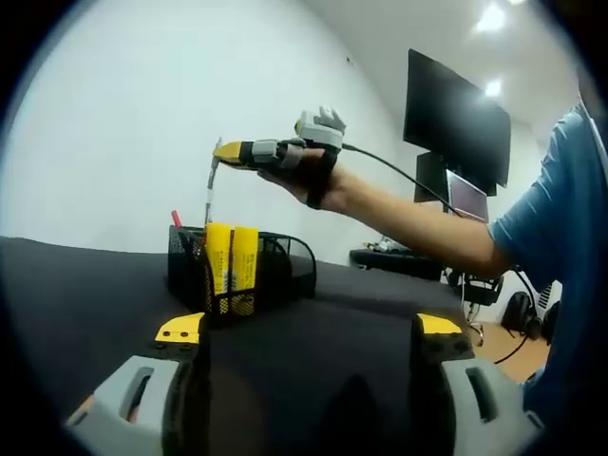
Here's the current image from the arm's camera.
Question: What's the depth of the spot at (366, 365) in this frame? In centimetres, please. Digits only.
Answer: 14.9

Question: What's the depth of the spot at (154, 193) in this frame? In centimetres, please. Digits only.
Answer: 44.1

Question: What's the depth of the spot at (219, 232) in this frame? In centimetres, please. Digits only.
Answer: 21.7

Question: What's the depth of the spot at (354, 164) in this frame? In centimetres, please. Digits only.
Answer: 131.7

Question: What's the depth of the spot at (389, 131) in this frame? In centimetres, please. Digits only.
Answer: 186.8

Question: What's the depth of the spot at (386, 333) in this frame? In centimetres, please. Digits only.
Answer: 21.2

